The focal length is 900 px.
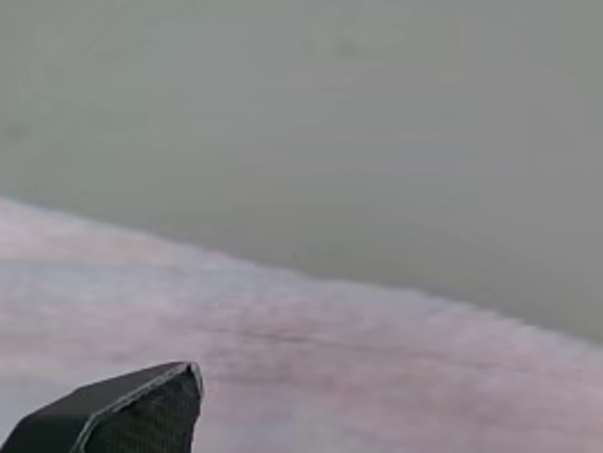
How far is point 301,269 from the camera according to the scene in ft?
0.841

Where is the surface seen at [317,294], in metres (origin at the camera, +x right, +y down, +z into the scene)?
(0.005, 0.019, 0.247)

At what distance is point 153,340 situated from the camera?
0.242m

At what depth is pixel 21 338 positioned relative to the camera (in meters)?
0.247

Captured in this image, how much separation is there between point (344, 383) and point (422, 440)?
27mm

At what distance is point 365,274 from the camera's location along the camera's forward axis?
0.250 m

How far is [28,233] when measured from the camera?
11.28 inches

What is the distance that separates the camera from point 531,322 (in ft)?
0.734

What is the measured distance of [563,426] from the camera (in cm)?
19.7

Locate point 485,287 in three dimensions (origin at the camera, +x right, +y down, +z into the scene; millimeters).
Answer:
(49, 16, 236)

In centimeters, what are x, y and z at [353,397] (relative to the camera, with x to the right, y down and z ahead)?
(1.3, 4.2, 21.7)

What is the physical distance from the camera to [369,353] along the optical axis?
22.6cm

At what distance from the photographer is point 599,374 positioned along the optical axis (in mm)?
206
